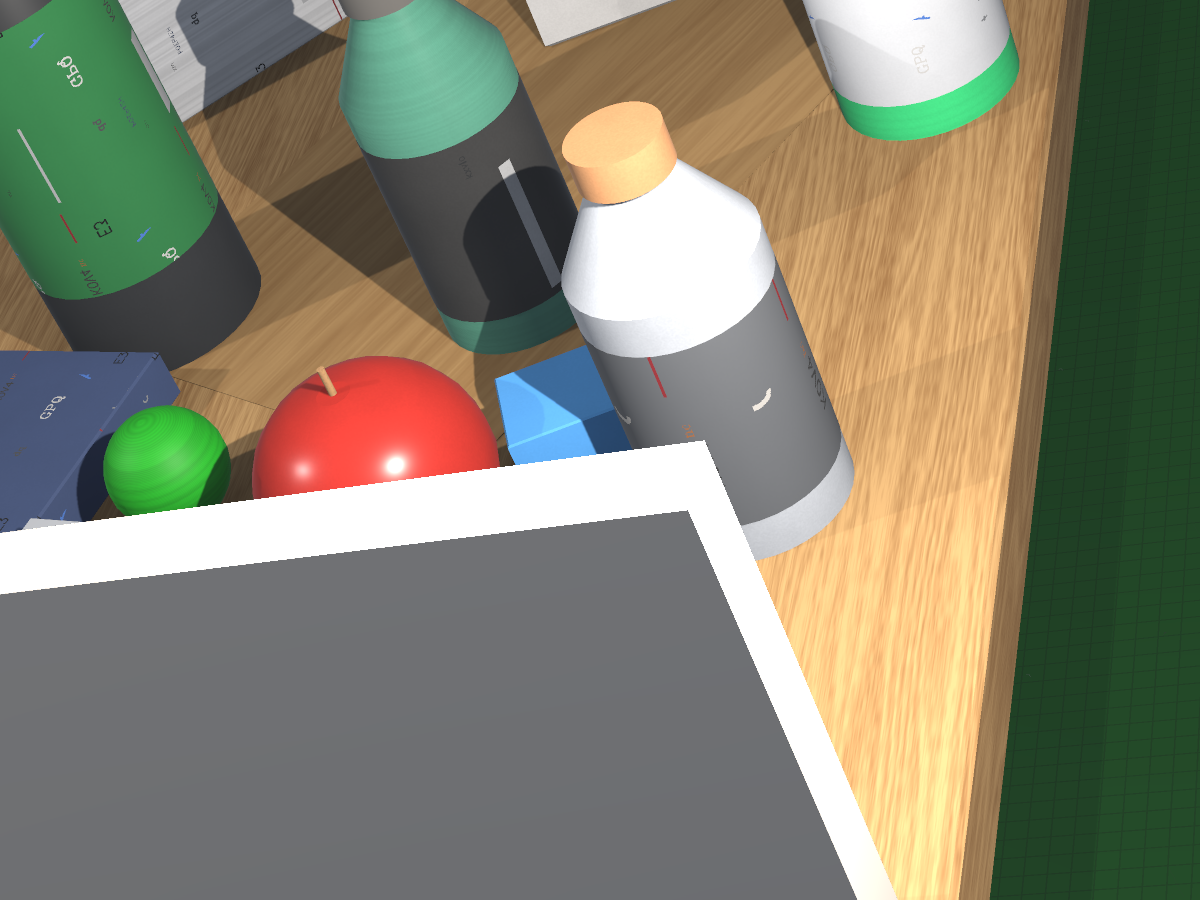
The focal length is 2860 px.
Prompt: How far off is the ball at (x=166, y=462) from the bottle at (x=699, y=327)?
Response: Roughly 0.223 meters

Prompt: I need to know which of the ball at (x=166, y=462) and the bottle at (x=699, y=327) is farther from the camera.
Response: The ball

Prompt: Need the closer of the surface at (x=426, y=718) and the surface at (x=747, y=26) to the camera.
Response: The surface at (x=426, y=718)

